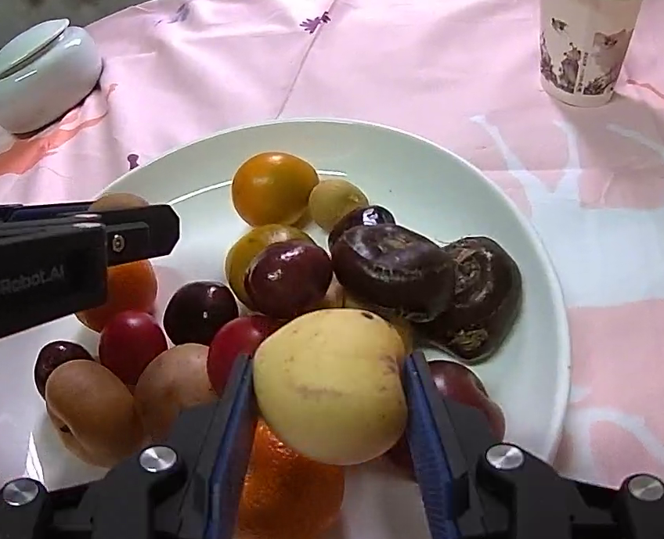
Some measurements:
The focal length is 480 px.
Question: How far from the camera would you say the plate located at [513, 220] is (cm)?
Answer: The z-distance from the camera to the plate located at [513, 220] is 18.4 cm.

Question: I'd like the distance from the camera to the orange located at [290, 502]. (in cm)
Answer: The orange located at [290, 502] has a depth from the camera of 12.5 cm.

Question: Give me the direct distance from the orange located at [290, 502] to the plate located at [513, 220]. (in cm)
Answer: From the orange located at [290, 502] to the plate located at [513, 220] it is 13.4 cm.

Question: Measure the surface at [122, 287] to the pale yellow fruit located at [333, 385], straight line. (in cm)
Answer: The segment joining the surface at [122, 287] and the pale yellow fruit located at [333, 385] has a length of 13.1 cm.

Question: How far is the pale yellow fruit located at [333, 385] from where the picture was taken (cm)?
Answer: From the viewpoint of this photo, the pale yellow fruit located at [333, 385] is 11.1 cm away.

